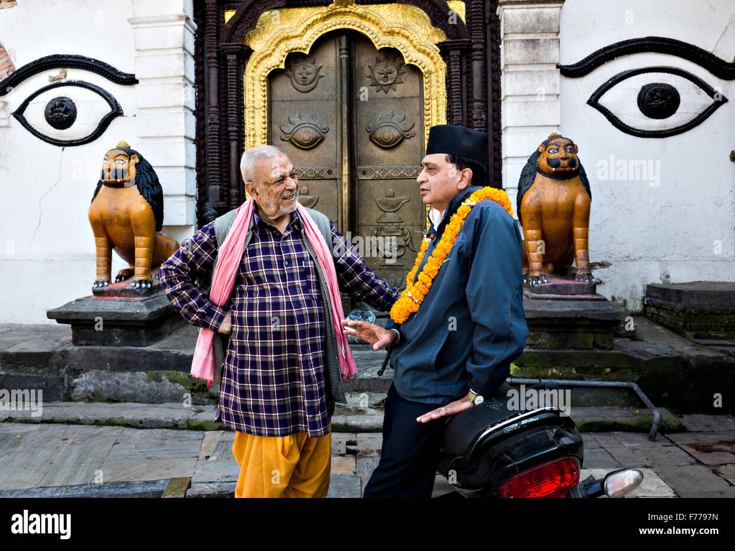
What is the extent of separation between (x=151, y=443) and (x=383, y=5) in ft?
16.9

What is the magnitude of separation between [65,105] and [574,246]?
5.70 meters

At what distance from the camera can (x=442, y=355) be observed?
2.20 metres

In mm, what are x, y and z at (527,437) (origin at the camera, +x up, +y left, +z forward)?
(-530, -524, 1853)

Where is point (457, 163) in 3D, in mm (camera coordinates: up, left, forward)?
(457, -368, 2312)

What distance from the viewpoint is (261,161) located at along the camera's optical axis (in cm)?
250

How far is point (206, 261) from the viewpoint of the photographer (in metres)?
2.63

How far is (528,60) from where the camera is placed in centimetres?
595

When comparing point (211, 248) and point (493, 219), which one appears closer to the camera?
point (493, 219)

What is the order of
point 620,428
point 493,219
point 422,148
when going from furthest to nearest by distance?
1. point 422,148
2. point 620,428
3. point 493,219

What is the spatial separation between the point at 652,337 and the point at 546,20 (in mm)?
3383

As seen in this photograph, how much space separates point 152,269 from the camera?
5.54m

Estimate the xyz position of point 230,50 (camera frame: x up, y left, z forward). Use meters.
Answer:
(2.55, 1.56, 6.41)

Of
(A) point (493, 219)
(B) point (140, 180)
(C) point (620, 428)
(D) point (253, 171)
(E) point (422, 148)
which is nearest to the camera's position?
(A) point (493, 219)

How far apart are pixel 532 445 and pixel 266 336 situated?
1.21 m

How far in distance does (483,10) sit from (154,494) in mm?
5764

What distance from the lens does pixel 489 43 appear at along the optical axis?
634 centimetres

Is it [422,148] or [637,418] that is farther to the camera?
[422,148]

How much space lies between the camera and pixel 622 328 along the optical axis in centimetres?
536

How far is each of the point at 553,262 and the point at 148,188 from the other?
382cm

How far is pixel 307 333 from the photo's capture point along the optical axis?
2516 mm

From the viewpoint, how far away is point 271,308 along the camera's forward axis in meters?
2.49

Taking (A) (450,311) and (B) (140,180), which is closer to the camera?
(A) (450,311)
